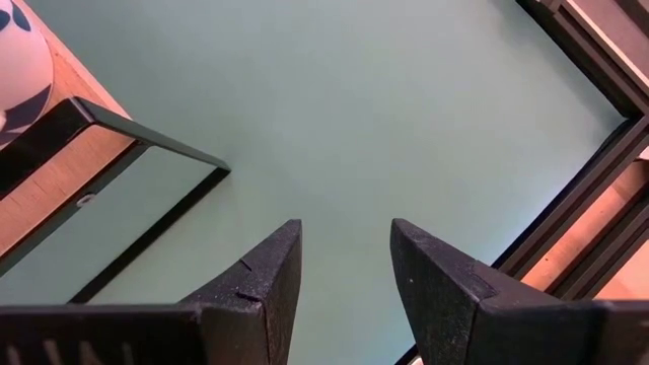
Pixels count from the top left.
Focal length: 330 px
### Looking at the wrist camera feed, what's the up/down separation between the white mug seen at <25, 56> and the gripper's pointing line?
57 mm up

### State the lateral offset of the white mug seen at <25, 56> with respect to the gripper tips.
116 mm left

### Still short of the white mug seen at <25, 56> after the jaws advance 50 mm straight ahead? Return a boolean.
false

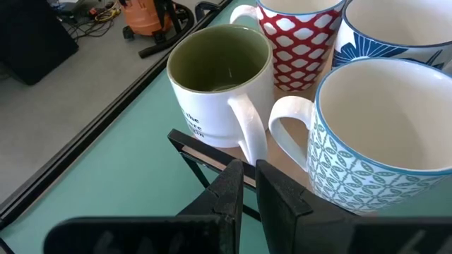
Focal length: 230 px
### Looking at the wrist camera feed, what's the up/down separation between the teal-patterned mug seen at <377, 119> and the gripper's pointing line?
6 mm up

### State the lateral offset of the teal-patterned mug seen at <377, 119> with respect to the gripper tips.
98 mm right

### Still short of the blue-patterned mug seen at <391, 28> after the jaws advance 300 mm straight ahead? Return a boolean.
false

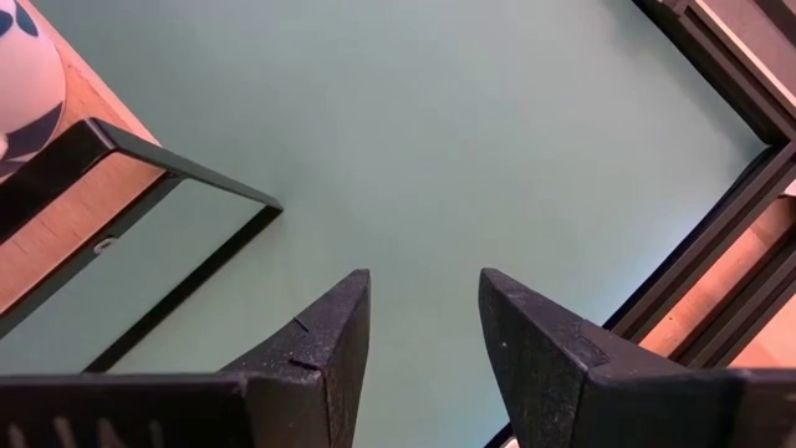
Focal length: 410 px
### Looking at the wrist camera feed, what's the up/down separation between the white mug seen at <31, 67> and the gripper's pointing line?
58 mm up

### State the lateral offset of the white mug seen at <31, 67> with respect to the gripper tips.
116 mm left

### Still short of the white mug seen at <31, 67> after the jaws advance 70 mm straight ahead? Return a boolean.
false

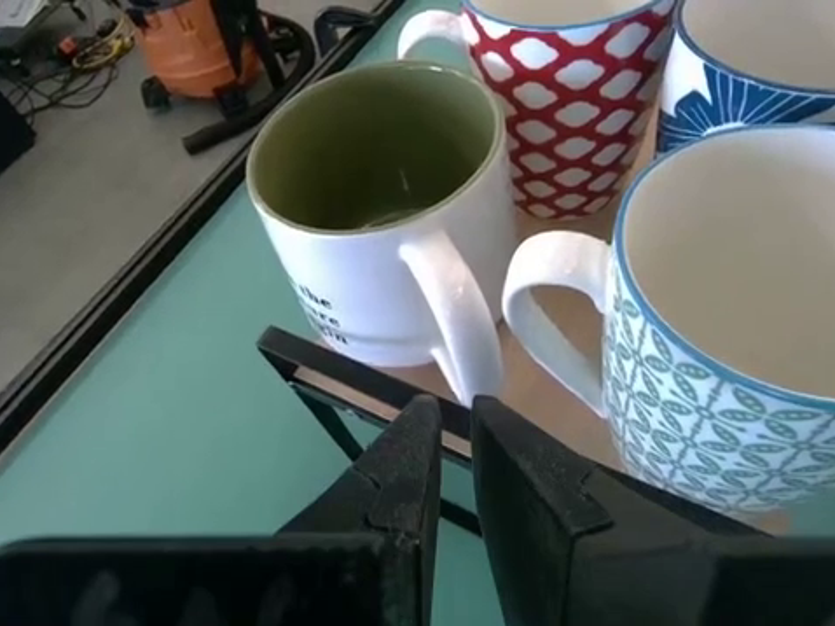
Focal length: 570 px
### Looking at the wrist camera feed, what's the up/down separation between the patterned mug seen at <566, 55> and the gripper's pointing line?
75 mm up

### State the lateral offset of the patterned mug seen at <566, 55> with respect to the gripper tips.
45 mm right

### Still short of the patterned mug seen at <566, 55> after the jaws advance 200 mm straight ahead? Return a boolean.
false

